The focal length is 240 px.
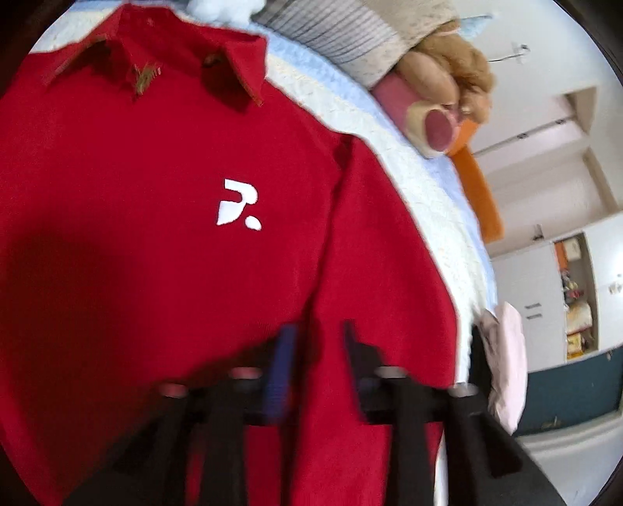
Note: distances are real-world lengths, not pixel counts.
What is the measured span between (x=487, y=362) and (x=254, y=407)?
0.48m

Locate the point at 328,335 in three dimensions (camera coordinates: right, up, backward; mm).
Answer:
(8, -38, -133)

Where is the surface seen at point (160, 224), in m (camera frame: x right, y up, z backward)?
(-0.070, 0.020, -0.093)

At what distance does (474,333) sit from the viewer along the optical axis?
1.291 ft

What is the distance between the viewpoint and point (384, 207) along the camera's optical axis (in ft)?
0.71

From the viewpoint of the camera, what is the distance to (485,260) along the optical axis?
2.316 feet

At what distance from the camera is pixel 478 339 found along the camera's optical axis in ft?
1.26

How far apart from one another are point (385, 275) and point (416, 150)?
1.806 feet

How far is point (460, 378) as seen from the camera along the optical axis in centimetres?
32.0

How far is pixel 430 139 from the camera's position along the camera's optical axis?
0.52 meters

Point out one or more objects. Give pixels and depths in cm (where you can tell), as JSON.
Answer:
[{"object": "white chest logo", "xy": [237, 206], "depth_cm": 12.5}, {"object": "collar", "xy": [233, 65]}, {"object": "pale pink cloth", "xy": [506, 357], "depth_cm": 31.9}, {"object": "red knit sweater", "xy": [163, 217], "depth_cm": 9.5}, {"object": "brown plush toy", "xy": [447, 78]}, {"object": "orange cushion", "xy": [479, 182], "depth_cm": 80.9}]

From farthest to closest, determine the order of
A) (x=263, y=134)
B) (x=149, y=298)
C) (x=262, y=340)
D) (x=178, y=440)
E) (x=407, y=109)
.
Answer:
(x=407, y=109) > (x=263, y=134) > (x=262, y=340) > (x=149, y=298) > (x=178, y=440)

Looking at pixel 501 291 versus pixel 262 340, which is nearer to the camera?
pixel 262 340

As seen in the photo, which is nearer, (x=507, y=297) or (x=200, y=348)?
(x=200, y=348)

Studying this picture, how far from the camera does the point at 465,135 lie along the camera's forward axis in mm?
726

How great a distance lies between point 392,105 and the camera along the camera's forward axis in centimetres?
46.1

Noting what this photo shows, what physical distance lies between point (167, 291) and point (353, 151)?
0.21 metres

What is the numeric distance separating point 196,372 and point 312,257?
9.7 centimetres
